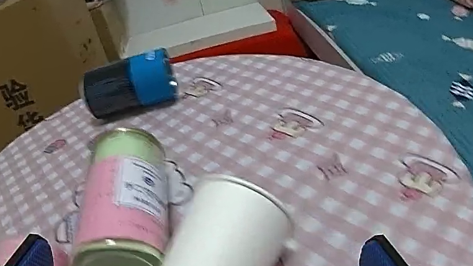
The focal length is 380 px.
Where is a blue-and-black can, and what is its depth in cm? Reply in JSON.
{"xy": [130, 84], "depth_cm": 44.7}
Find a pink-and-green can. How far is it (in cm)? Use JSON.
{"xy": [123, 219], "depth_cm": 23.9}
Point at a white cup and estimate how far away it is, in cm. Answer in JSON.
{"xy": [220, 256], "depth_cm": 20.6}
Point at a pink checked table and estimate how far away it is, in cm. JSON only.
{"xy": [328, 163], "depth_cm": 32.0}
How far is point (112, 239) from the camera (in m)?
0.226
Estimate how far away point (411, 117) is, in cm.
33.4
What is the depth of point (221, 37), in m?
1.488
